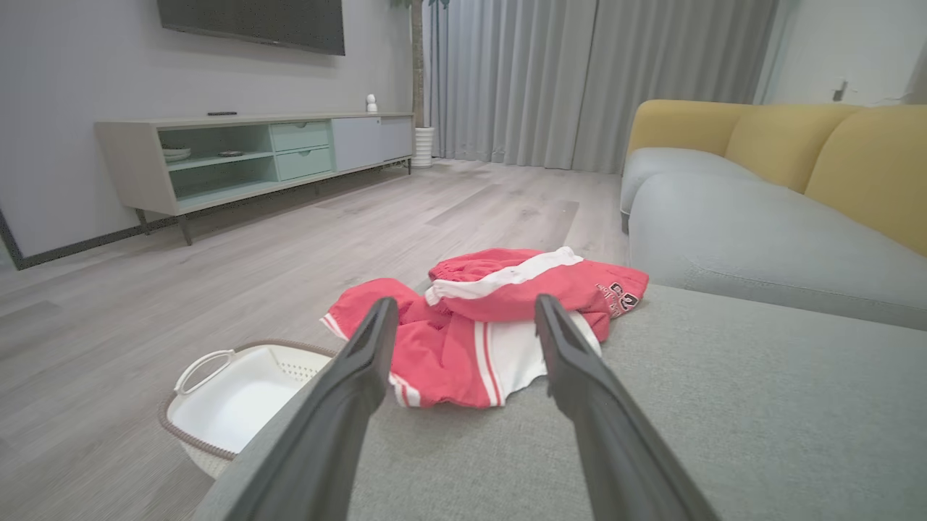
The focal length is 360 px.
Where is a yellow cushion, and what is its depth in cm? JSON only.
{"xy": [780, 134], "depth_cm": 160.0}
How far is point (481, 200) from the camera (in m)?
2.371
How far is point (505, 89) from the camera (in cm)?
363.7
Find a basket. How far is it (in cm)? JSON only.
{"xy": [214, 414], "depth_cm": 60.4}
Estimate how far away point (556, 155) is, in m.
3.725
